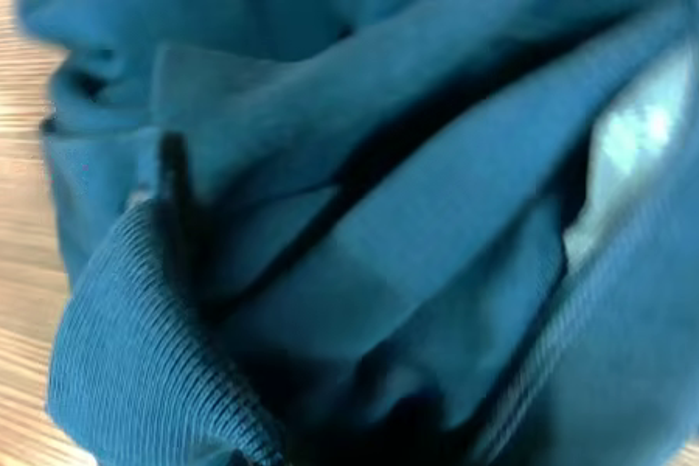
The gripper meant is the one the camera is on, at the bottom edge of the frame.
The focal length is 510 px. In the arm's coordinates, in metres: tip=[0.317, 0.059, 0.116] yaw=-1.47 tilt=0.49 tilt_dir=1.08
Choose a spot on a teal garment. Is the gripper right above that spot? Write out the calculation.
Teal garment: pixel (334, 308)
Where the gripper would land: (381, 348)
Offset right in the picture ≈ -0.014 m
Offset up in the picture ≈ 0.013 m
Picture right, in the arm's axes = (cos(yaw), sin(yaw)) = (cos(-1.47), sin(-1.47)) = (0.101, -0.995)
Picture up, in the arm's axes = (-sin(yaw), cos(yaw)) = (0.995, 0.101)
Move = offset right * picture right + offset up * picture up = -0.014 * (0.101, -0.995) + 0.013 * (0.995, 0.101) = (0.012, 0.015) m
New position = tip + move = (0.317, 0.059) + (0.012, 0.015) = (0.329, 0.074) m
Distance to move = sqrt(0.012^2 + 0.015^2) = 0.019 m
Lined up (within 0.02 m)? 0.019 < 0.02, so yes
